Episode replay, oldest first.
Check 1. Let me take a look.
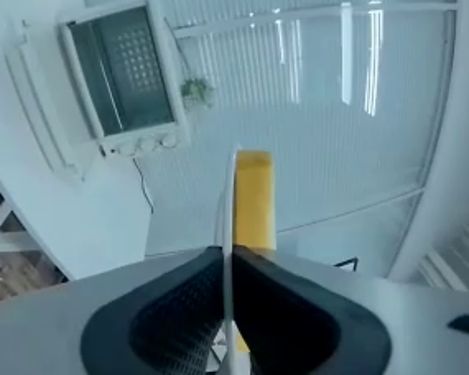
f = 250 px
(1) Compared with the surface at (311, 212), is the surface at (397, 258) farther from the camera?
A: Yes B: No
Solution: A
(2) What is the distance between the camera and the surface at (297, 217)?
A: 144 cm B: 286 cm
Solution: A
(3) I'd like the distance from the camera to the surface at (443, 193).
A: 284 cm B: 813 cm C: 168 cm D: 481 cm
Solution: C
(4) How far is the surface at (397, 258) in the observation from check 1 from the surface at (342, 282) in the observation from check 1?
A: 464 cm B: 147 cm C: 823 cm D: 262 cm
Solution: D
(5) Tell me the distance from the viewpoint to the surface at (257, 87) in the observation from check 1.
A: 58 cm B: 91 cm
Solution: B
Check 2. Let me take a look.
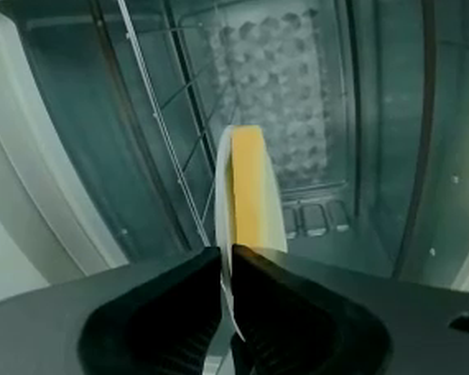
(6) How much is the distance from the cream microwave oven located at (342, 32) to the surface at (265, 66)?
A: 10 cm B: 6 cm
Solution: A
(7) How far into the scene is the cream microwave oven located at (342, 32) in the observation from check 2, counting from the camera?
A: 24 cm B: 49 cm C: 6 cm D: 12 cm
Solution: A
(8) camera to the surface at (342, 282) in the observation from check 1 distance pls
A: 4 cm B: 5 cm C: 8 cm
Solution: C
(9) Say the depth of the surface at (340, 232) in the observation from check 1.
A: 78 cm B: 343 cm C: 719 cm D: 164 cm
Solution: D
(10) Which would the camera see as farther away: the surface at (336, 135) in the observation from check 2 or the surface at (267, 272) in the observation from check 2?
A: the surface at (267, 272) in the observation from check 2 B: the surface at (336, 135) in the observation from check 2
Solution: B
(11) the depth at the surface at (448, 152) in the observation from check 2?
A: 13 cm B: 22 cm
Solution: A
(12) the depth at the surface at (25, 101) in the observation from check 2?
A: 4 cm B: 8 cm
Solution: B
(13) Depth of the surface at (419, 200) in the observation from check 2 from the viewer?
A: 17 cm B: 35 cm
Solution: A
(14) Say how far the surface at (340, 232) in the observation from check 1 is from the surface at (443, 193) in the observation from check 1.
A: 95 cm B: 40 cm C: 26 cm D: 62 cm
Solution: A
